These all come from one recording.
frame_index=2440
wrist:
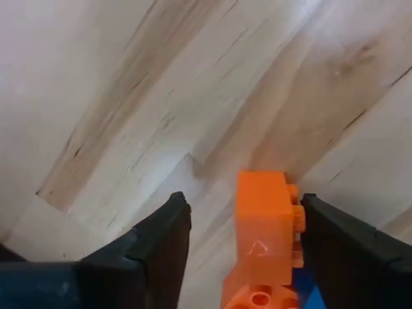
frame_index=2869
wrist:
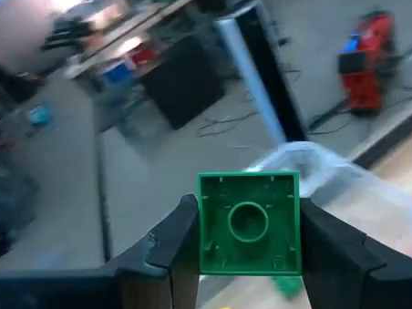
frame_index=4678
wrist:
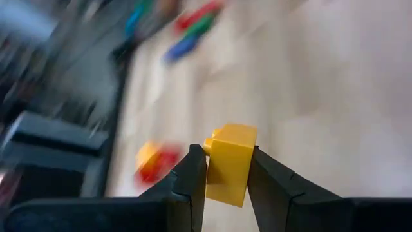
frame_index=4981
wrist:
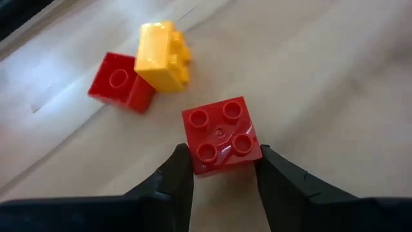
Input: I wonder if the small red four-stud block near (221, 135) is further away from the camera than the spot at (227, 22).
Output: Nope
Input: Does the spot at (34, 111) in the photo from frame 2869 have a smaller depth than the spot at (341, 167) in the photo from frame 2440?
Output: Nope
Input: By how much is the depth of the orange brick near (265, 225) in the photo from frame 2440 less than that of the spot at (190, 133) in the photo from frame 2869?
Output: 242.0 cm
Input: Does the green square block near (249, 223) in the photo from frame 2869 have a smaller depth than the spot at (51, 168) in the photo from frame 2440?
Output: Yep
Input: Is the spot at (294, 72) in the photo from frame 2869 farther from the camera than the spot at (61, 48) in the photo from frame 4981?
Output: Yep
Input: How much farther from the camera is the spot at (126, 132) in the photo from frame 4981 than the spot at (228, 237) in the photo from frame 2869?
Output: 4.8 cm
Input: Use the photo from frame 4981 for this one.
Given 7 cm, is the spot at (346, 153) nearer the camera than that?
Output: Nope
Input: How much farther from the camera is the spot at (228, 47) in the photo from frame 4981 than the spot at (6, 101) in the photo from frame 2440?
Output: 2.2 cm
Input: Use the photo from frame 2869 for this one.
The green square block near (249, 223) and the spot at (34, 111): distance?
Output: 453.9 cm
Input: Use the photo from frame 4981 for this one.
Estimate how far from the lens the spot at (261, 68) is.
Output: 13.6 cm
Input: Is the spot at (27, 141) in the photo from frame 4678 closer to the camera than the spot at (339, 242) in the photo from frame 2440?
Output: Nope
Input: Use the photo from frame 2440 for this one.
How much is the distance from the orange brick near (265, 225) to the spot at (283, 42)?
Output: 6.4 cm
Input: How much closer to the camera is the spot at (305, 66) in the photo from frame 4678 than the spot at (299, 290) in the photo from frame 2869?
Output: 8.6 cm
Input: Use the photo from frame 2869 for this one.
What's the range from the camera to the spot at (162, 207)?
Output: 195.7 cm
